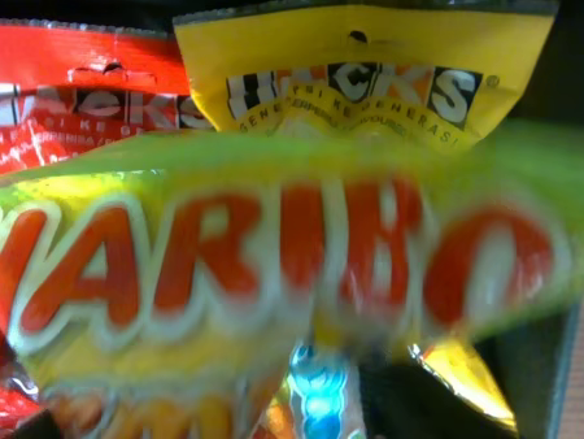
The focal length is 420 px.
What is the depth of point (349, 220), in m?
0.074
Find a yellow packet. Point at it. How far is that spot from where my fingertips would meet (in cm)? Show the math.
Where the fingertips would meet: at (262, 358), depth ≈ 9.5 cm
Yellow packet: at (354, 66), depth ≈ 14.1 cm
Ahead = object depth - fingertip depth = 14.1 - 9.5 = 4.6 cm
Right of the fingertips ≈ 3.1 cm
Down from the fingertips ≈ -8.1 cm
Distance = √(ahead² + right² + down²) = √(4.6² + 3.1² + (-8.1)²) = 9.8 cm
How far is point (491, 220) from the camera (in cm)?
7.5
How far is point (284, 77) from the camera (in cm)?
14.4
